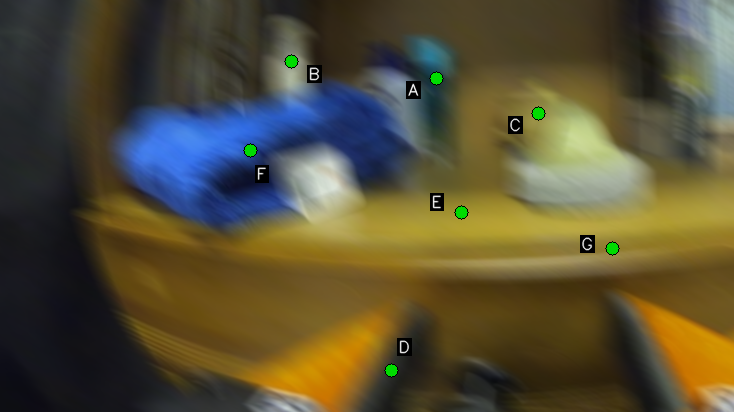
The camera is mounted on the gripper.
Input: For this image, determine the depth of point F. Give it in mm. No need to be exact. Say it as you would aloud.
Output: Two hundred six millimetres
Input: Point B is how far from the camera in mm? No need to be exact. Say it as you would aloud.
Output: Four hundred sixty-six millimetres
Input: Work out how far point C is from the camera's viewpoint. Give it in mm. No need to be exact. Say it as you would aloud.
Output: Three hundred eighty-eight millimetres
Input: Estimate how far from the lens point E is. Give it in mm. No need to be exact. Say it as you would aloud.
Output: Two hundred fifteen millimetres
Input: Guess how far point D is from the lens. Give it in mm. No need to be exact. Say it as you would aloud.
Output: One hundred nineteen millimetres
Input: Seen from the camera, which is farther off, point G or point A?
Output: Point A
